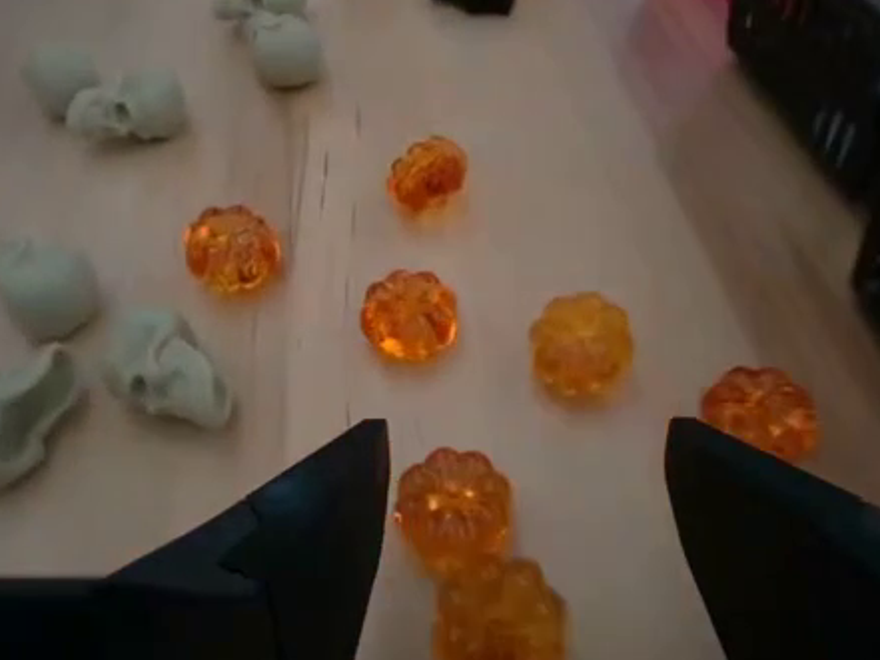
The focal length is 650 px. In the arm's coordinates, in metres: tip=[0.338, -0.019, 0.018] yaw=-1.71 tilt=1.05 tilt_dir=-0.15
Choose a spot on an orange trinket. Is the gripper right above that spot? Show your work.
Orange trinket: at (757, 403)
Going straight down, the gripper lands at: (516, 504)
Gap right in the image ≈ 0.053 m
Gap up in the image ≈ 0.023 m
Image right, in the arm's axes = (cos(yaw), sin(yaw)) = (cos(-1.71), sin(-1.71)) = (-0.139, -0.990)
Image up, in the arm's axes = (-sin(yaw), cos(yaw)) = (0.990, -0.139)
Move = gap right × image right + gap up × image up = 0.053 × (-0.139, -0.990) + 0.023 × (0.990, -0.139) = (0.015, -0.056) m
Target = tip + move = (0.338, -0.019) + (0.015, -0.056) = (0.353, -0.075) m
Distance to move = √(0.015² + (-0.056)²) = 0.058 m
Lined up (within 0.02 m)? 0.058 ≥ 0.02, so no
